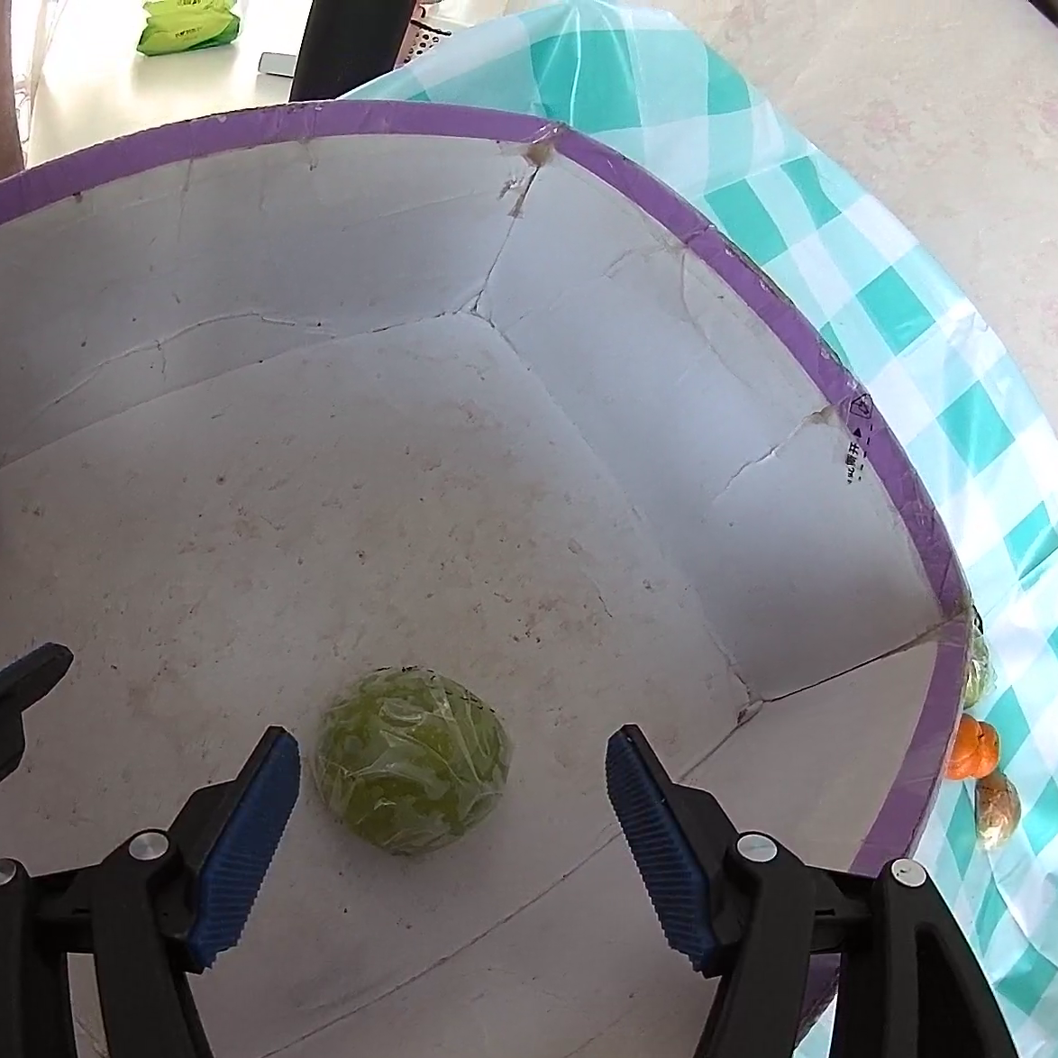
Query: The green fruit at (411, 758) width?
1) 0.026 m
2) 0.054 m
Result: 2
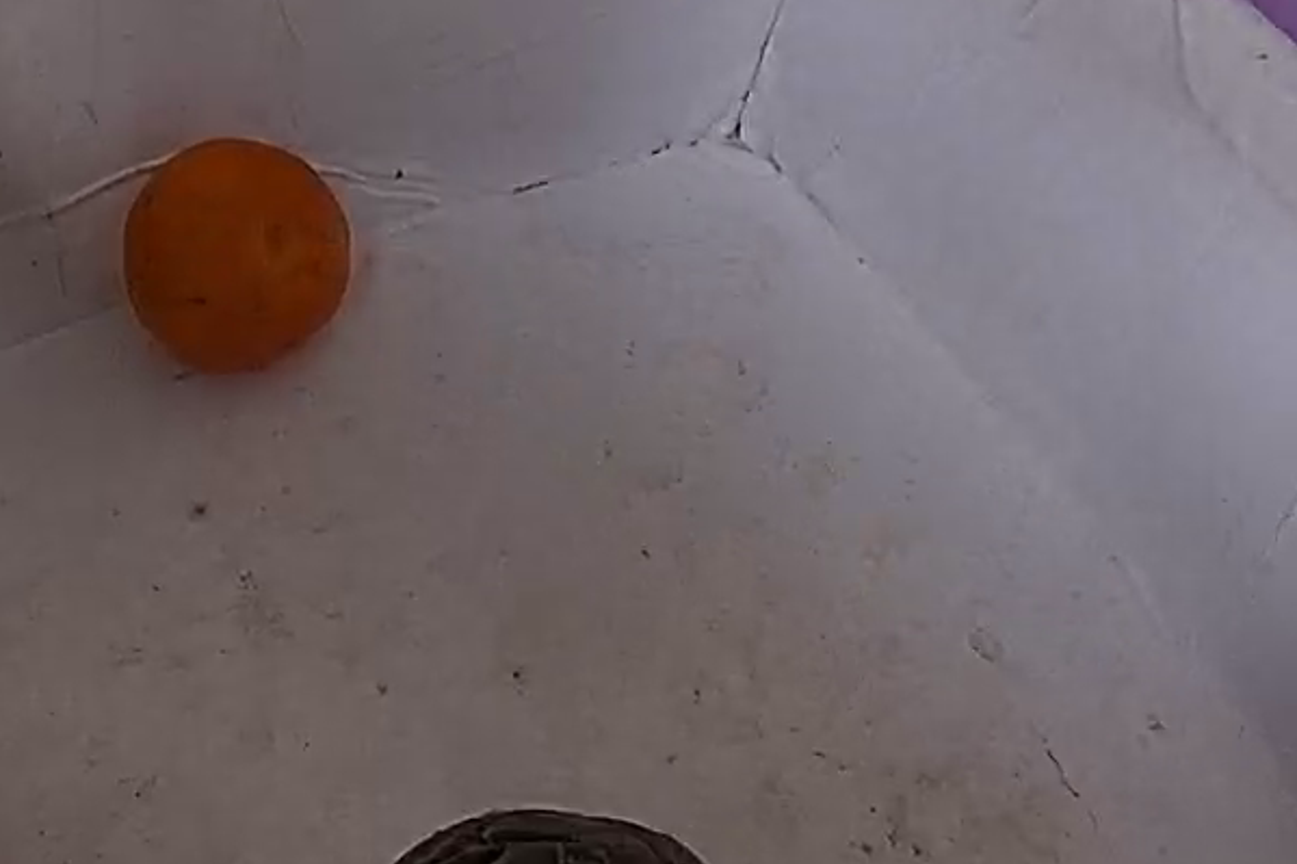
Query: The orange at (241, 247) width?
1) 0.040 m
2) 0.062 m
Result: 1
